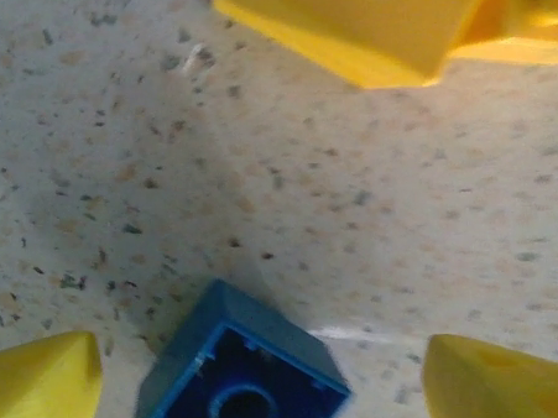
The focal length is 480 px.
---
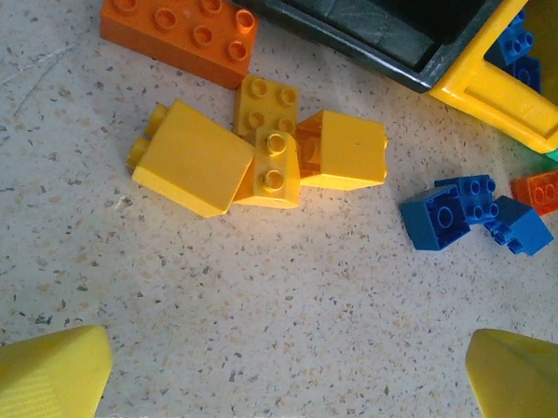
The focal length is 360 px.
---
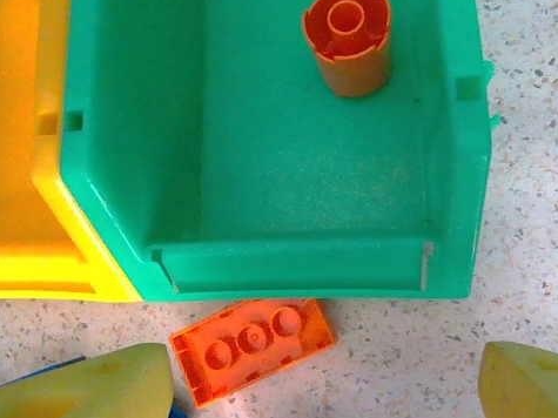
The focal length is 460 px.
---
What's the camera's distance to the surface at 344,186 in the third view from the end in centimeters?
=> ~11.2 centimetres
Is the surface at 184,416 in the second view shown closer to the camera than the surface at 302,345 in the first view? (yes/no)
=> No
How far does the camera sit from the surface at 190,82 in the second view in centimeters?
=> ~17.6 centimetres
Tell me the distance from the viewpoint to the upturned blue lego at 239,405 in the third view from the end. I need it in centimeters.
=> ~10.5 centimetres
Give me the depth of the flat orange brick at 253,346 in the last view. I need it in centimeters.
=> ~19.3 centimetres
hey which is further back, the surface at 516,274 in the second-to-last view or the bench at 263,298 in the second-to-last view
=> The surface at 516,274 in the second-to-last view
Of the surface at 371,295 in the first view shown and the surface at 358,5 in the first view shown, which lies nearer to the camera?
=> The surface at 358,5 in the first view shown
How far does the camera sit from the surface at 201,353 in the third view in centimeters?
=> ~19.7 centimetres
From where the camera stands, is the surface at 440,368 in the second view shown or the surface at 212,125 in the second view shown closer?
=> The surface at 212,125 in the second view shown
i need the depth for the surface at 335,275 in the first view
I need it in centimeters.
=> ~11.7 centimetres
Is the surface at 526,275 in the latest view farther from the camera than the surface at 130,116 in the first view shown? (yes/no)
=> Yes
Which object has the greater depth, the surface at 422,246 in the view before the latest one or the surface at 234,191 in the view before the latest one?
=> The surface at 422,246 in the view before the latest one
